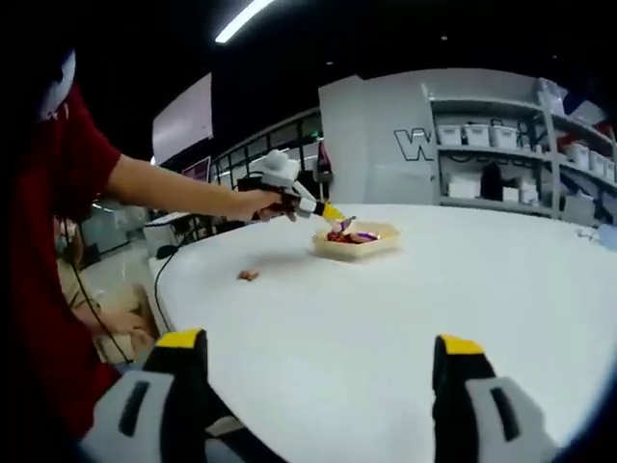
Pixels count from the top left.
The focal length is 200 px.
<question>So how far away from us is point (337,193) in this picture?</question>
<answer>Approximately 279.0 centimetres.</answer>
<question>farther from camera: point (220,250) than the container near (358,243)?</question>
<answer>yep</answer>
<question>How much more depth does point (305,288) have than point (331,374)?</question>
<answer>It's 16.0 centimetres deeper.</answer>
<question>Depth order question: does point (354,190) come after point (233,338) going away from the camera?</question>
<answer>yep</answer>
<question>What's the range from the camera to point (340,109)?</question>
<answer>Somewhere near 239.4 centimetres.</answer>
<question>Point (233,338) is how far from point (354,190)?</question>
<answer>Just about 266.8 centimetres.</answer>
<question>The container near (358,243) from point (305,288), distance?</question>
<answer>~16.4 centimetres</answer>
